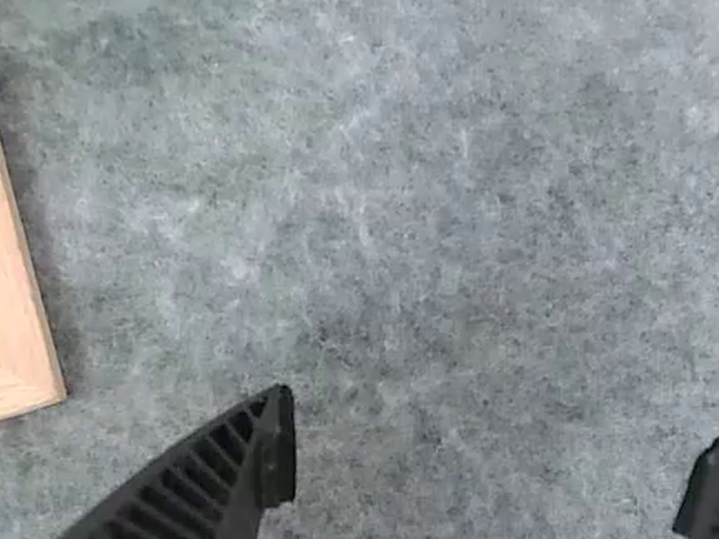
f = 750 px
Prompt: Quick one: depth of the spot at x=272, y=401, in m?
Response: About 0.120 m

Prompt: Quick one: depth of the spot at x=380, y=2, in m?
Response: About 0.198 m

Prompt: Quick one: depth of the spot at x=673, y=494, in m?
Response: About 0.185 m

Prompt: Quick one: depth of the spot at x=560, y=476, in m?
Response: About 0.180 m

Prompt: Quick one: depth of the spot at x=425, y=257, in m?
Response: About 0.186 m

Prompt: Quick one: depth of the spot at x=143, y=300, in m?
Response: About 0.171 m

